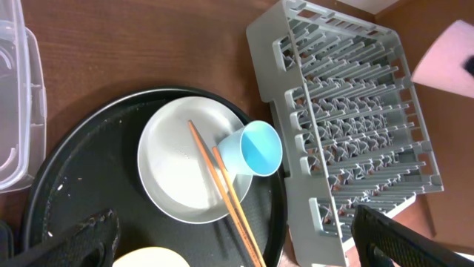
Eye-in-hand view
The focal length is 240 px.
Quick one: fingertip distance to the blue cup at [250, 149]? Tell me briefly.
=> My estimate: 27.8 cm.
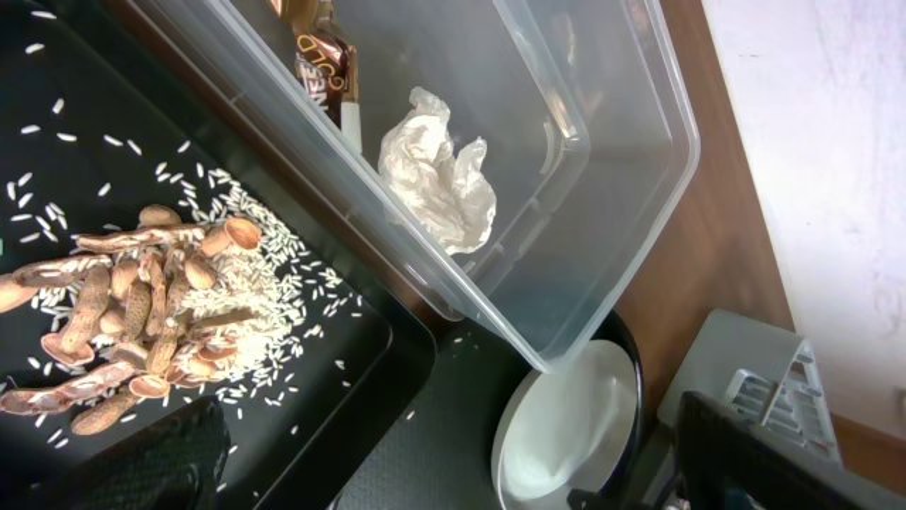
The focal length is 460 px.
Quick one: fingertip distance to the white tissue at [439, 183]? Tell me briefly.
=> My estimate: 17.4 cm.
